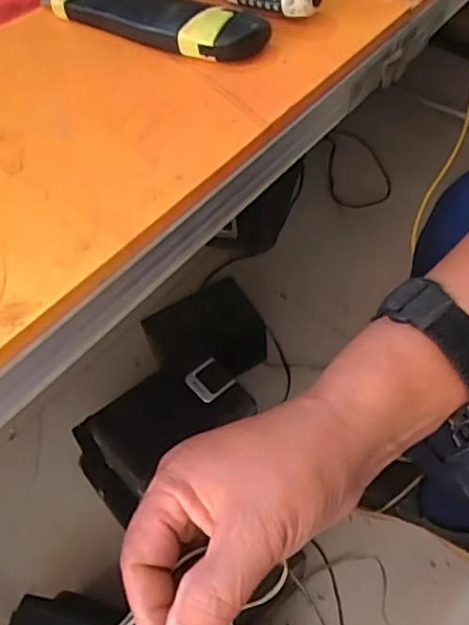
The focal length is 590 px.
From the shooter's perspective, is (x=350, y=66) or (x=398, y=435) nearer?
(x=398, y=435)

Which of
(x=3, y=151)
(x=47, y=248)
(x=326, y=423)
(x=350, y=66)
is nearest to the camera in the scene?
(x=326, y=423)

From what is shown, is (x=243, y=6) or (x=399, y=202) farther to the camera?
(x=399, y=202)

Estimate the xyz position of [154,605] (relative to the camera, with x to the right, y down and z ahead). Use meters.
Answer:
(-0.034, 0.123, 0.243)

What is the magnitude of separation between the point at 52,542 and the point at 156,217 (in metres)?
0.58

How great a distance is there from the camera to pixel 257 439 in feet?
0.81

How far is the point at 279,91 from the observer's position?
34.7 cm

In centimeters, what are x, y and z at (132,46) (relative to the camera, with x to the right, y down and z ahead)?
(-6.2, -16.4, 37.8)

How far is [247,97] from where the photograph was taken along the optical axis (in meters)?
0.34

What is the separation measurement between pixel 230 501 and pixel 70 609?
1.463 feet

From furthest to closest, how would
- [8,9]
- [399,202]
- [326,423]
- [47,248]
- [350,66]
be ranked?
[399,202]
[8,9]
[350,66]
[47,248]
[326,423]

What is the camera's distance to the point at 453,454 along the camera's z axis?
25.7cm

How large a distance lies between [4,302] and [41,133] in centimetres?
11.6

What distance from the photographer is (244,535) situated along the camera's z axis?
0.23 m

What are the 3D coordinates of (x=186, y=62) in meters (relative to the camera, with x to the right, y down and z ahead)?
(-0.028, -0.150, 0.364)

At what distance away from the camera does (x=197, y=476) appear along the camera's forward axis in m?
0.25

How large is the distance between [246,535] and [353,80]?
11.19 inches

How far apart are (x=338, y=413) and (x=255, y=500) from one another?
0.173 feet

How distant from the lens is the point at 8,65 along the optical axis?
14.67 inches

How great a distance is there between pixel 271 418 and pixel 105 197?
139 mm

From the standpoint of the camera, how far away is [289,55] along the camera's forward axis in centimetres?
36.8

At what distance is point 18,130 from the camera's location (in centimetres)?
33.7

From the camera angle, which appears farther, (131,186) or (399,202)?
(399,202)
